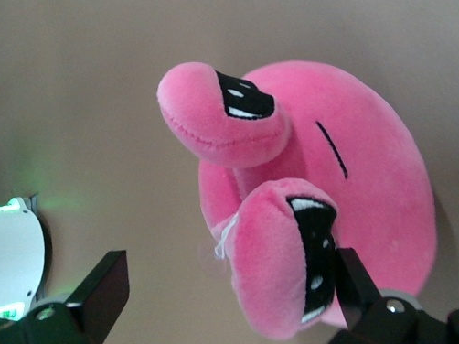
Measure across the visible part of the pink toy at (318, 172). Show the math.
Real size: about 13.8 cm
Edge pixels: (205, 217), (411, 137)
Apparent size = sqrt((411 - 205)^2 + (217 - 137)^2) = 221 px
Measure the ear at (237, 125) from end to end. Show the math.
Real size: about 6.2 cm
Edge pixels: (158, 93), (285, 144)
Apparent size = sqrt((285 - 158)^2 + (144 - 93)^2) = 137 px
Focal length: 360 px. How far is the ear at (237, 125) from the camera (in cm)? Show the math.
Depth = focal length * real size / apparent size = 360 * 6.2 / 137 = 16.3 cm
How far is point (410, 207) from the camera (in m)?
0.200
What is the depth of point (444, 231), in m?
0.260
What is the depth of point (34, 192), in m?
0.587
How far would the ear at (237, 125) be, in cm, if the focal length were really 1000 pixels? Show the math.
Depth = focal length * real size / apparent size = 1000 * 6.2 / 137 = 45.3 cm
